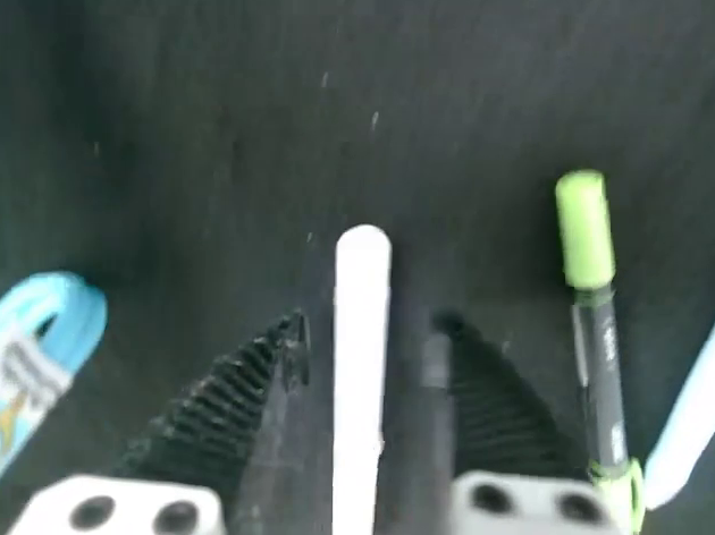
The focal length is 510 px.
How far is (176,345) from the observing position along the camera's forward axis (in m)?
0.149

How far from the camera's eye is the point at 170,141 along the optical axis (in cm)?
11.9

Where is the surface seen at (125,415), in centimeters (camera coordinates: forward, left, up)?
(16.5, 7.4, -4.7)

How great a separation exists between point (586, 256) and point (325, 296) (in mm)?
66

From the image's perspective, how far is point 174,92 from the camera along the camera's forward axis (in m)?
0.113

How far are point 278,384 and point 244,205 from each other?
0.145 ft

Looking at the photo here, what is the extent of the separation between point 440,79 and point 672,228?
6.6 cm

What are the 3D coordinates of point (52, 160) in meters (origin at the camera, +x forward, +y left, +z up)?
(0.123, 0.072, 0.025)

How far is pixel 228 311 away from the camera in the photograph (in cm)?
14.1

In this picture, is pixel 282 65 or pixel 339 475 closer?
pixel 282 65

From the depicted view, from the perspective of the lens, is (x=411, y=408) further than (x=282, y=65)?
Yes

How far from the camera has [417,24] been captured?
0.339ft

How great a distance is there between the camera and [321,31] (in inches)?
4.14

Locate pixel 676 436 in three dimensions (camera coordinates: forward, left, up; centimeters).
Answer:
(15.0, -9.5, -5.0)

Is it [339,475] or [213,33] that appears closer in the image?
[213,33]

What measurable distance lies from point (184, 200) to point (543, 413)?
0.094m

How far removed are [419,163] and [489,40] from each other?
0.095ft

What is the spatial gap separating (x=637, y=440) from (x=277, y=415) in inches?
4.52

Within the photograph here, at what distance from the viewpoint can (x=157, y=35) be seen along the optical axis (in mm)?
108

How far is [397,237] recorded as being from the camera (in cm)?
12.7

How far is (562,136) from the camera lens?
11.2 cm
